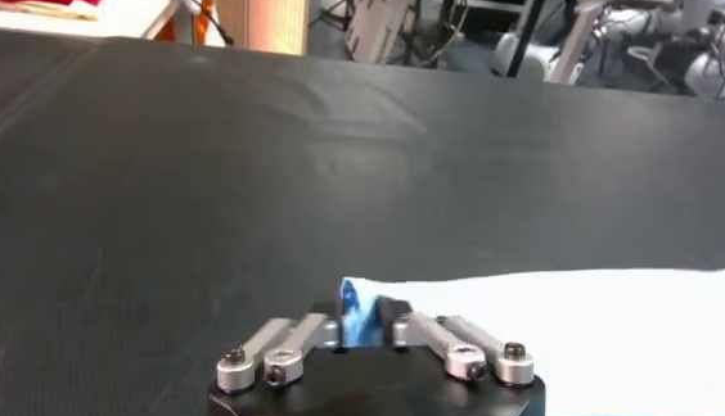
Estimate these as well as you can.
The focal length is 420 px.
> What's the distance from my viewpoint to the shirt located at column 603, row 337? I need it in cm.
26.5
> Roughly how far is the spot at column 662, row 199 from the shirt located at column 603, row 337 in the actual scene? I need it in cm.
18.9
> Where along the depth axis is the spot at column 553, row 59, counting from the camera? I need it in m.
2.681
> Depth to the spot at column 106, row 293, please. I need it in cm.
21.7
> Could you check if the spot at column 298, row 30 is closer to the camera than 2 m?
Yes.
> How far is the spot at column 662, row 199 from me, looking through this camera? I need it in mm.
384
